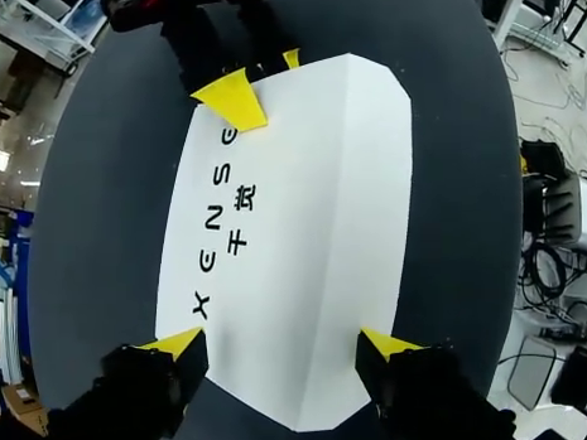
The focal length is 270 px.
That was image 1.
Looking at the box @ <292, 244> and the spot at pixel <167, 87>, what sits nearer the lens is the box @ <292, 244>.
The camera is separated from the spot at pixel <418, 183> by nineteen centimetres.
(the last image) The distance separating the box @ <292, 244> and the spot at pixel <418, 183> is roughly thirteen centimetres.
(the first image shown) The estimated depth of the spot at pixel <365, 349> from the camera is ten centimetres.
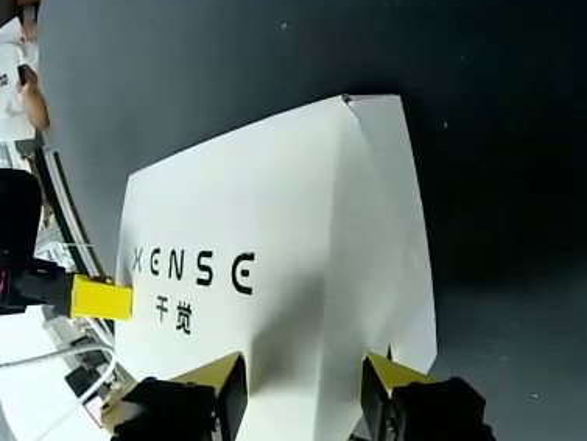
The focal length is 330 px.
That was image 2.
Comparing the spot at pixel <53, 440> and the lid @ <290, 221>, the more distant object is the spot at pixel <53, 440>.
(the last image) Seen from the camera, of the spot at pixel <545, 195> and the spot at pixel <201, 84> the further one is the spot at pixel <201, 84>.
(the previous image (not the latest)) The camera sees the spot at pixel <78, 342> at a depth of twenty-five centimetres.
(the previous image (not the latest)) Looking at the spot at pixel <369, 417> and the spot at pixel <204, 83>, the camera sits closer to the spot at pixel <204, 83>.
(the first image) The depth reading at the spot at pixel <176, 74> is twenty-seven centimetres.
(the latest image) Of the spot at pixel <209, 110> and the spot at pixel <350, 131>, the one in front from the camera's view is the spot at pixel <350, 131>.
